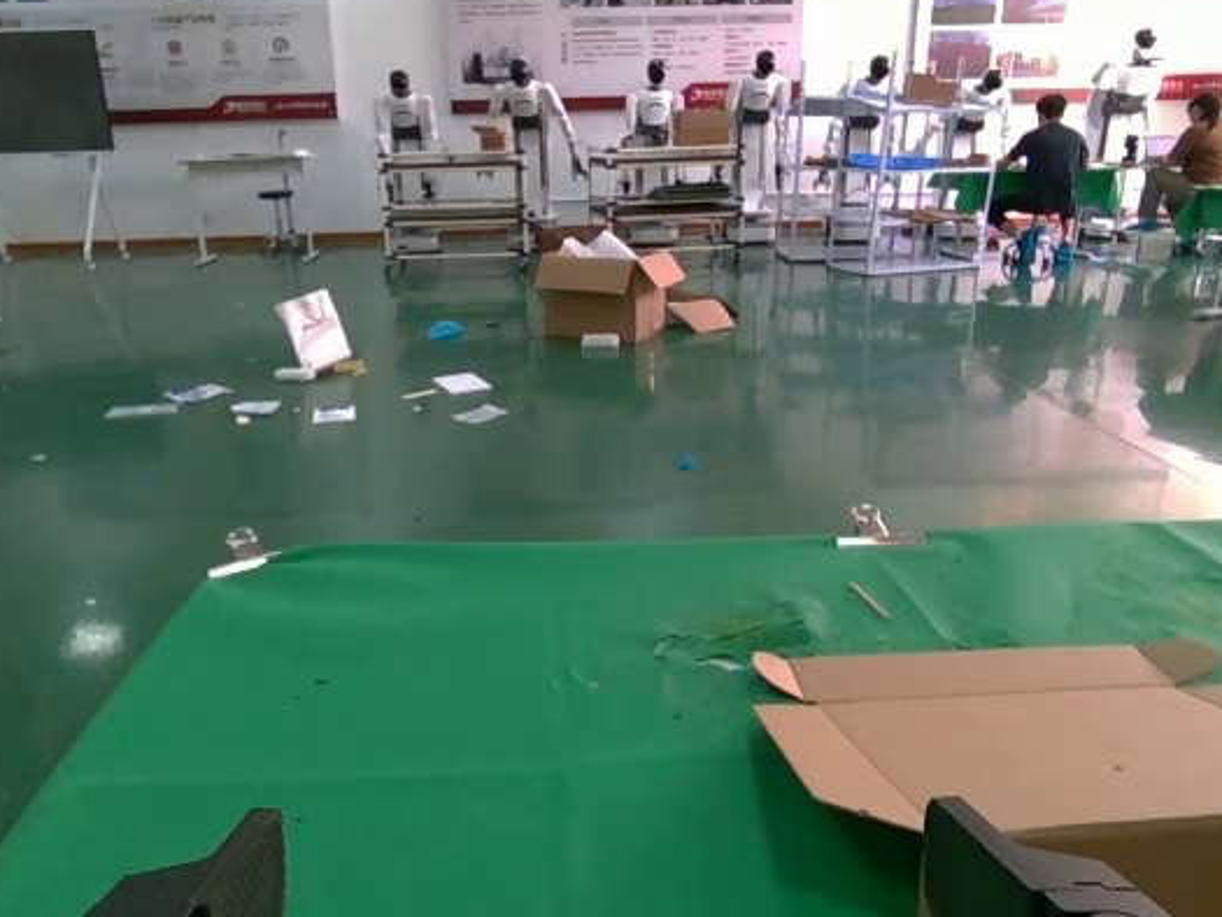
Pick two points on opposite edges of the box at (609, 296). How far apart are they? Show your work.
Physical span ~ 57.4 cm
Edges: (541, 296), (664, 296)
Span in pixels = 664 - 541 = 123 px
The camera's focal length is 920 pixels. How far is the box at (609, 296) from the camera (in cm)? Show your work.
Distance = focal length * physical span / span in pixels = 920 * 57.4 / 123 = 429.3 cm
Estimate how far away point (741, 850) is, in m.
0.478
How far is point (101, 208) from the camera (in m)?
5.890
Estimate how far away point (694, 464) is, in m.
2.900
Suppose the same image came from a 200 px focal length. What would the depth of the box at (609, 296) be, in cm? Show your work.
Distance = focal length * physical span / span in pixels = 200 * 57.4 / 123 = 93.3 cm
